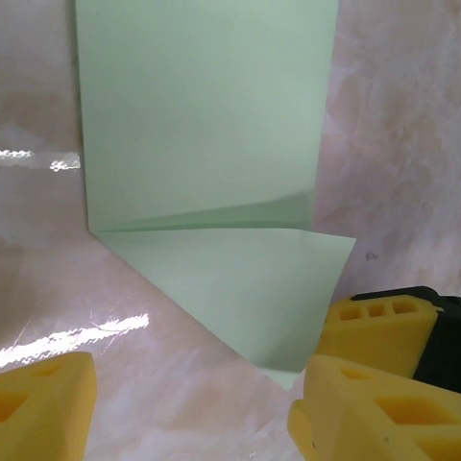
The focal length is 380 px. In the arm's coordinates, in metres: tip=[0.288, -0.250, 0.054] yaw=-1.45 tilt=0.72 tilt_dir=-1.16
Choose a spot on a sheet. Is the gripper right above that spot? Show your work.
Sheet: at (204, 125)
Where the gripper would land: (122, 315)
Error right in the image ~ 0.030 m
Error up in the image ~ 0.060 m
Image right, in the arm's axes = (cos(yaw), sin(yaw)) = (cos(-1.45), sin(-1.45)) = (0.121, -0.993)
Image up, in the arm's axes = (-sin(yaw), cos(yaw)) = (0.993, 0.121)
Move = error right * image right + error up * image up = 0.030 * (0.121, -0.993) + 0.060 * (0.993, 0.121) = (0.063, -0.023) m
Goal = tip + move = (0.288, -0.250) + (0.063, -0.023) = (0.351, -0.273) m
Length of the move = sqrt(0.063**2 + (-0.023)**2) = 0.067 m
Lined up (within 0.02 m)? 0.067 >= 0.02, so no
